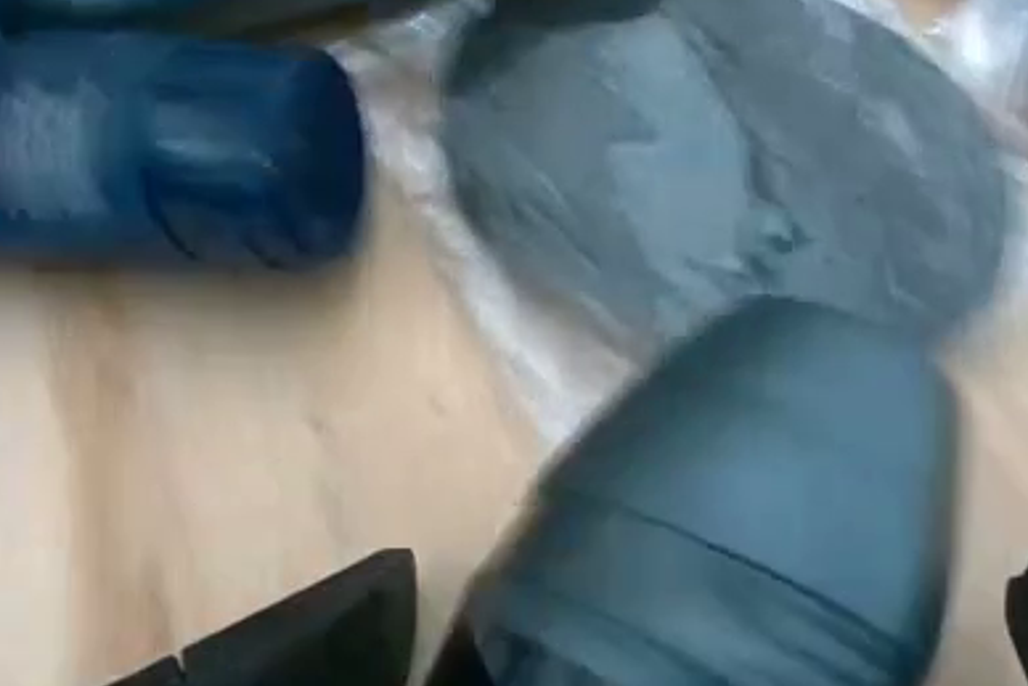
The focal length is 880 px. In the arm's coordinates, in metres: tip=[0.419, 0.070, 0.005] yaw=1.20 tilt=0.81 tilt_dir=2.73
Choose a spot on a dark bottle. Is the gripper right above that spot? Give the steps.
Dark bottle: pixel (703, 618)
Going straight down, the gripper lands at: (710, 589)
Offset right in the image ≈ -0.004 m
Offset up in the image ≈ -0.010 m
Image right, in the arm's axes = (cos(yaw), sin(yaw)) = (cos(1.20), sin(1.20)) = (0.362, 0.932)
Image up, in the arm's axes = (-sin(yaw), cos(yaw)) = (-0.932, 0.362)
Move = offset right · image right + offset up · image up = -0.004 · (0.362, 0.932) + (-0.010) · (-0.932, 0.362) = (0.008, -0.007) m
Goal = tip + move = (0.419, 0.070) + (0.008, -0.007) = (0.427, 0.063) m
Length of the move = √(0.008² + (-0.007)²) = 0.011 m
Lined up (within 0.02 m)? 0.011 < 0.02, so yes
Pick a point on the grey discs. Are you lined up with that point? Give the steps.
Grey discs: pixel (729, 154)
Going straight down, the gripper lands at: (710, 589)
Offset right in the image ≈ 0.005 m
Offset up in the image ≈ 0.067 m
Image right, in the arm's axes = (cos(yaw), sin(yaw)) = (cos(1.20), sin(1.20)) = (0.362, 0.932)
Image up, in the arm's axes = (-sin(yaw), cos(yaw)) = (-0.932, 0.362)
Move = offset right · image right + offset up · image up = 0.005 · (0.362, 0.932) + 0.067 · (-0.932, 0.362) = (-0.061, 0.029) m
Goal = tip + move = (0.419, 0.070) + (-0.061, 0.029) = (0.358, 0.099) m
Length of the move = √((-0.061)² + 0.029²) = 0.068 m
Lined up (within 0.02 m)? 0.068 ≥ 0.02, so no
